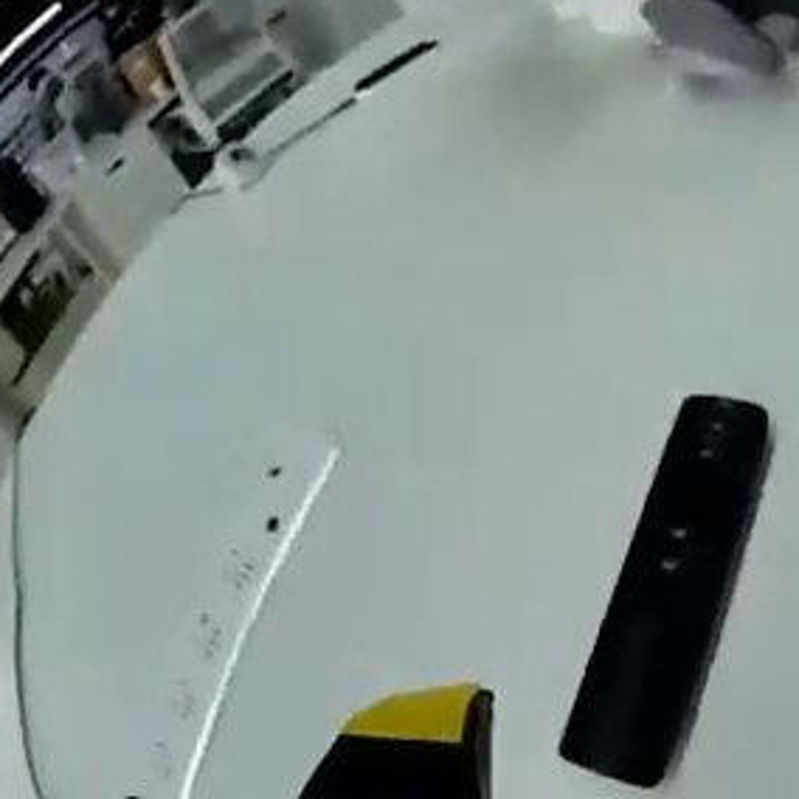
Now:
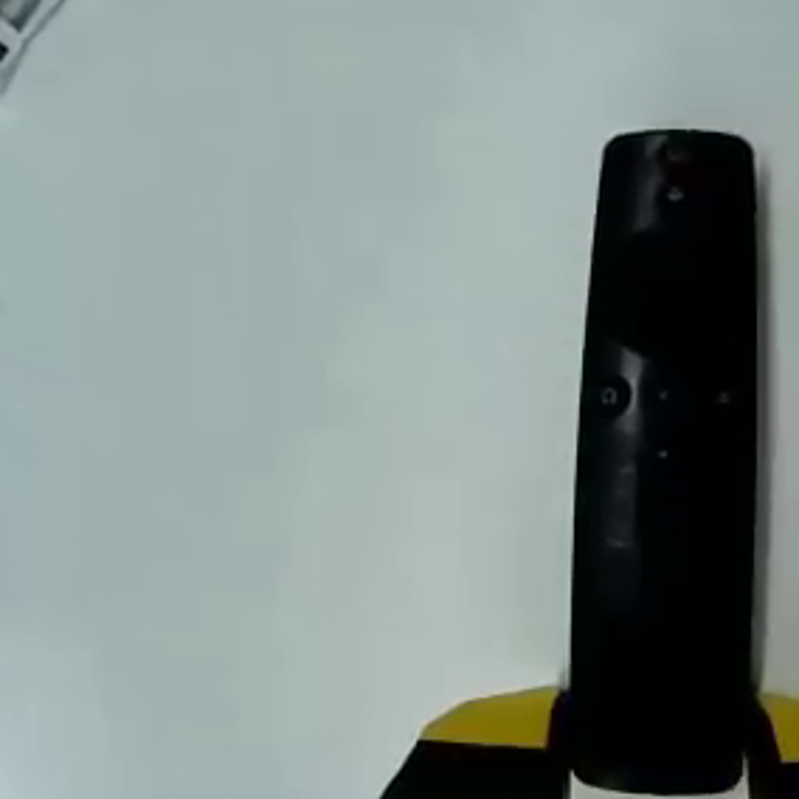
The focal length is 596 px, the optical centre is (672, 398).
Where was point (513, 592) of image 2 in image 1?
out of view
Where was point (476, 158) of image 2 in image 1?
out of view
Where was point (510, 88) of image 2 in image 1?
out of view
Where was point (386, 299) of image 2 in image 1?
out of view
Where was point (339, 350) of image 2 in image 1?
out of view
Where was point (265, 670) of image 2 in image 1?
out of view
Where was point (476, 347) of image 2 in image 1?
out of view
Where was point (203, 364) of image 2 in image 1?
out of view
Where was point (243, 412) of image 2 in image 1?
out of view
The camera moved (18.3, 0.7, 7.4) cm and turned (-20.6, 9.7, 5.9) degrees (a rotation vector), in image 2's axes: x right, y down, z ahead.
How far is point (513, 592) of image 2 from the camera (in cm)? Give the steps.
Same point in image 1: out of view, so can't triangulate
Depth ≈ 12.8 cm
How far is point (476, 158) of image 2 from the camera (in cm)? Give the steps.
Same point in image 1: out of view, so can't triangulate
Depth ≈ 15.1 cm
